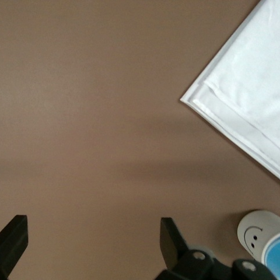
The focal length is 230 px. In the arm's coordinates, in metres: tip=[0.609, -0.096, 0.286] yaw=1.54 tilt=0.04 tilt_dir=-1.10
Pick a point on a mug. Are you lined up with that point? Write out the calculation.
Mug: pixel (257, 230)
Going straight down, the gripper lands at: (109, 158)
Error right in the picture ≈ 0.264 m
Error up in the picture ≈ -0.123 m
Picture right, in the arm's axes = (cos(yaw), sin(yaw)) = (cos(1.54), sin(1.54)) = (0.031, 1.000)
Picture up, in the arm's axes = (-sin(yaw), cos(yaw)) = (-1.000, 0.031)
Move = error right × picture right + error up × picture up = 0.264 × (0.031, 1.000) + (-0.123) × (-1.000, 0.031) = (0.131, 0.260) m
Goal = tip + move = (0.609, -0.096) + (0.131, 0.260) = (0.740, 0.164) m
Distance to move = √(0.131² + 0.260²) = 0.291 m
Lined up (within 0.02 m)? 0.291 ≥ 0.02, so no
